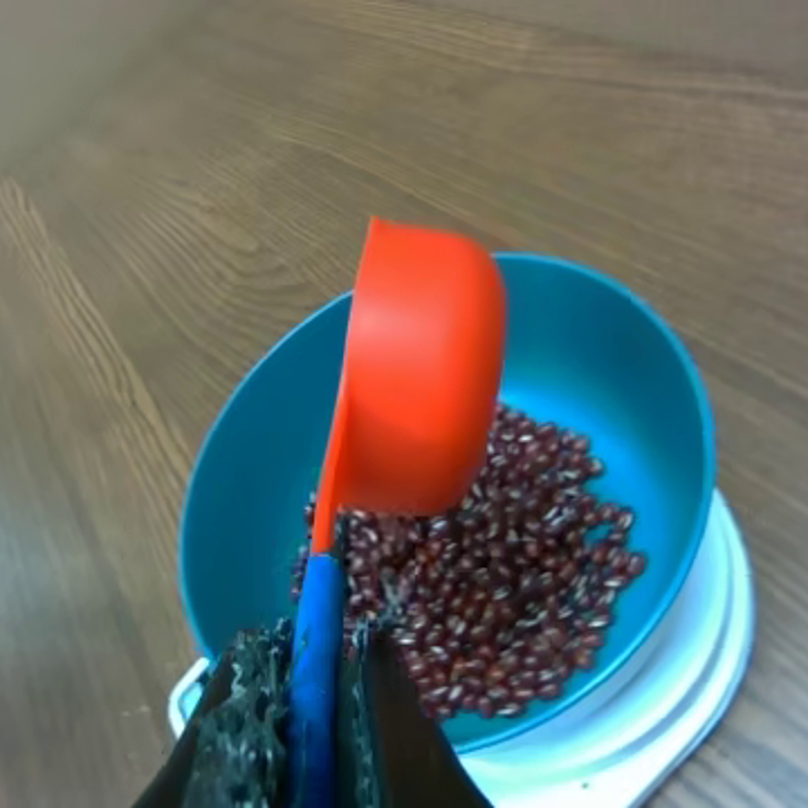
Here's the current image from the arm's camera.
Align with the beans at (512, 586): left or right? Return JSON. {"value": "right"}
